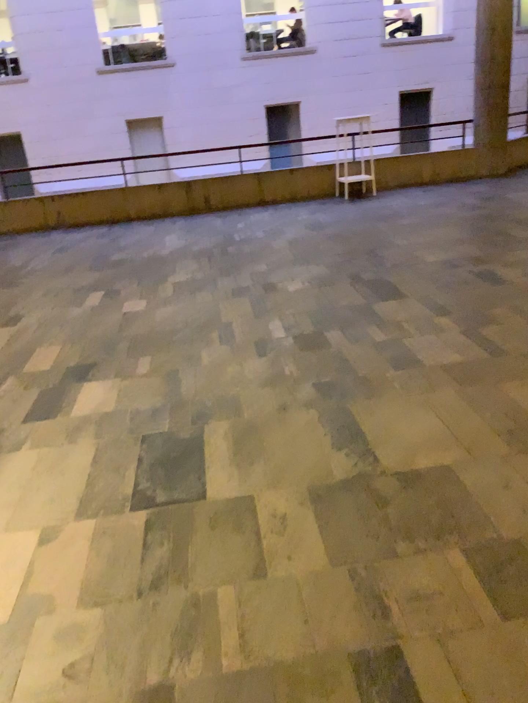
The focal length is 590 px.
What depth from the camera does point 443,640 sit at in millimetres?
1579

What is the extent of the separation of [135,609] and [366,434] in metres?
1.25

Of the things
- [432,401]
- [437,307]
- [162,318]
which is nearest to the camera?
[432,401]

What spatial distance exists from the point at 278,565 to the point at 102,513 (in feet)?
2.47

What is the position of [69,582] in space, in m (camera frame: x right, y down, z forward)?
(-0.63, 0.78, 1.90)

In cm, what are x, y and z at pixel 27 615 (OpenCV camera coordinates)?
(-73, 84, 180)

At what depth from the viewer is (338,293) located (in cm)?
464

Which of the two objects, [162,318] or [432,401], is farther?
[162,318]

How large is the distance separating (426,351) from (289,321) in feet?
3.60

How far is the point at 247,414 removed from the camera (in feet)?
9.43

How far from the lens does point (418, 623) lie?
1635mm

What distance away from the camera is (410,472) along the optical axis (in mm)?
2303

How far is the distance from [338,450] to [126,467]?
92 cm

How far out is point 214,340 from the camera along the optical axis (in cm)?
394

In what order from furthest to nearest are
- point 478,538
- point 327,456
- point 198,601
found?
point 327,456 → point 478,538 → point 198,601

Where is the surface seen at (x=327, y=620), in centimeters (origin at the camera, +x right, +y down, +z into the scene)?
(18, 79, 167)

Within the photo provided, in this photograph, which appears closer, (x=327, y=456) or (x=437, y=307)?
(x=327, y=456)

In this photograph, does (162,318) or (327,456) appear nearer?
(327,456)

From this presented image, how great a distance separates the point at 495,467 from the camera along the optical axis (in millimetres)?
2260

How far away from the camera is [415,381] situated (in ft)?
9.88

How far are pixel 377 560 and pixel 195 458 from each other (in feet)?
3.18

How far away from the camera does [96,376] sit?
11.7 ft

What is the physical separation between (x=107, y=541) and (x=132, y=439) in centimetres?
74
